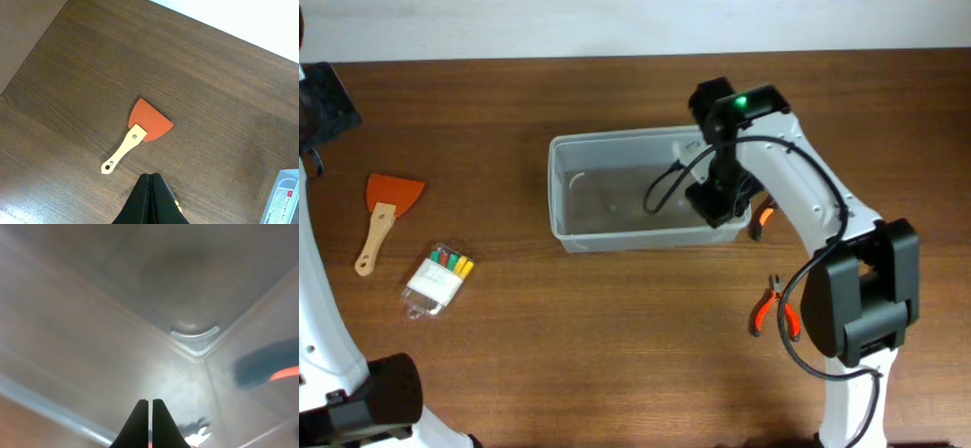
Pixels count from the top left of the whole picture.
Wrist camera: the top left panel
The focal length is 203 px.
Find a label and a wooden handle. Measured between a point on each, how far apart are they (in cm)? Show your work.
Label: at (285, 203), depth ≈ 34.9 cm
Wooden handle: at (139, 132), depth ≈ 45.2 cm
Offset in the image plane ≈ 28.5 cm
Depth offset = 45.2 − 34.9 = 10.3 cm
Total distance = √(offset in the image plane² + depth offset²) = √(28.5² + 10.3²) = 30.3 cm
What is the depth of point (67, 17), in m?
0.555
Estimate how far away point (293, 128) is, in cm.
45.6
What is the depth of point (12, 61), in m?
0.502
